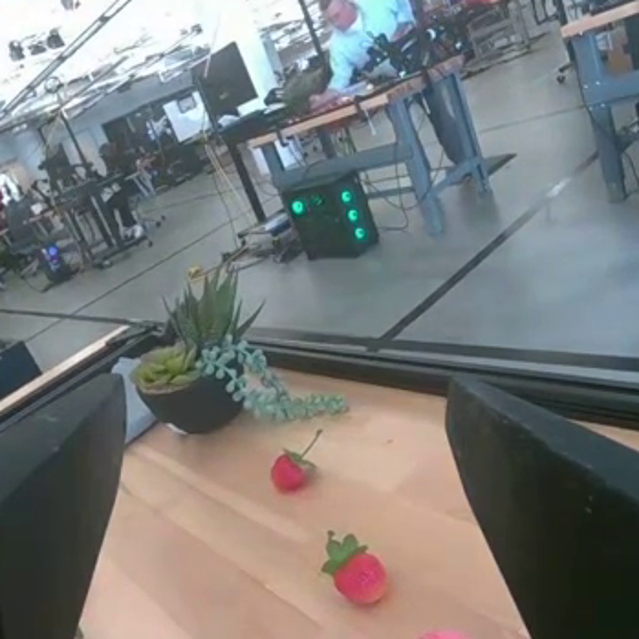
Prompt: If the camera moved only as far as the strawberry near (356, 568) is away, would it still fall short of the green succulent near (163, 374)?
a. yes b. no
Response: a. yes

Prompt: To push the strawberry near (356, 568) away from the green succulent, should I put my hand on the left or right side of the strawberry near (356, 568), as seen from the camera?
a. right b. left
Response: b. left

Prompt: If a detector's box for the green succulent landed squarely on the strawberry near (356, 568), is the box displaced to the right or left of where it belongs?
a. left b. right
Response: b. right

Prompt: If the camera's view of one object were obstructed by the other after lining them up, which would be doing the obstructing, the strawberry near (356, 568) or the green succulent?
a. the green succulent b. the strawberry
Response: b. the strawberry

